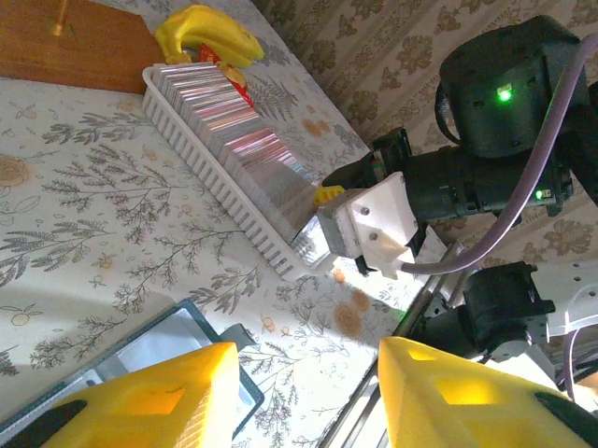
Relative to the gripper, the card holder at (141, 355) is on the left.
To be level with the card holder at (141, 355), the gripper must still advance 11 centimeters.
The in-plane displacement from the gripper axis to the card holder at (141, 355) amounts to 11 centimeters left and 12 centimeters down.
